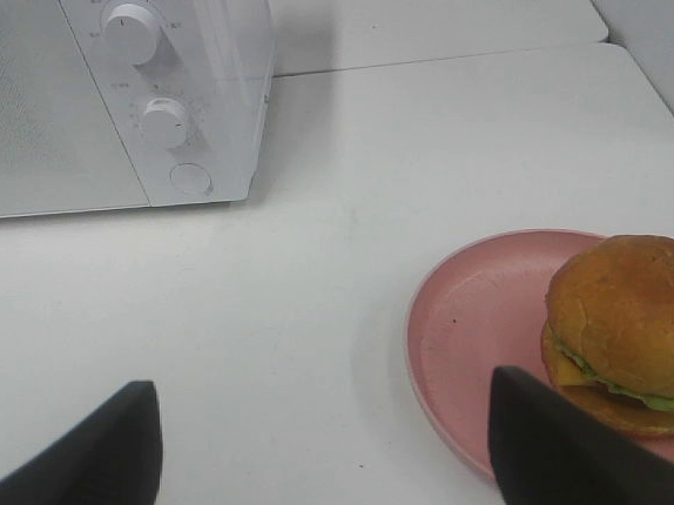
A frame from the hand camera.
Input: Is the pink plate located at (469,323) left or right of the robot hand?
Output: right
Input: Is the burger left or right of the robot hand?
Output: right
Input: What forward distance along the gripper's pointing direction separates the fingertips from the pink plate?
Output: 10.8 inches
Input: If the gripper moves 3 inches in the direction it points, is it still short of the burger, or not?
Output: yep
